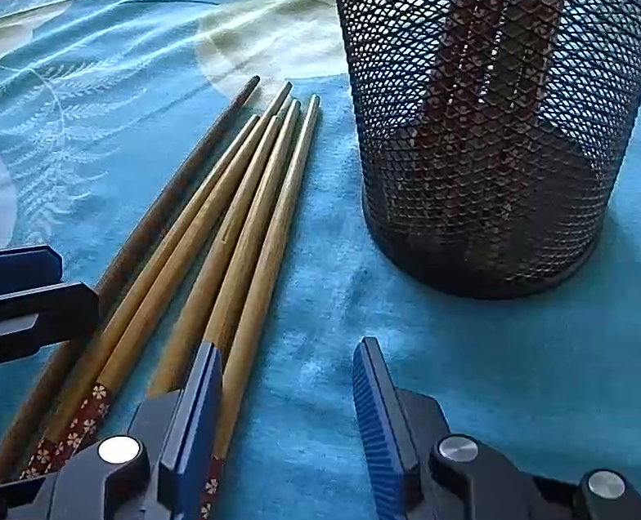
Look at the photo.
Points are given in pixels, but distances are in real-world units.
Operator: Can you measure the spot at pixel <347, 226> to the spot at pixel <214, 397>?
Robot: around 76 mm
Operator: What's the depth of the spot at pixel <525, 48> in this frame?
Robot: around 78 mm
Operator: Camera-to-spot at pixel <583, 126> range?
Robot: around 94 mm
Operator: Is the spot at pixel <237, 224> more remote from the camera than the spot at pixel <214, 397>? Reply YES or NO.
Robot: YES
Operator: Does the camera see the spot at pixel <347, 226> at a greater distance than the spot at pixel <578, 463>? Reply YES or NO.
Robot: YES
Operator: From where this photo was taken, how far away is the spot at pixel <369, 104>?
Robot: around 118 mm
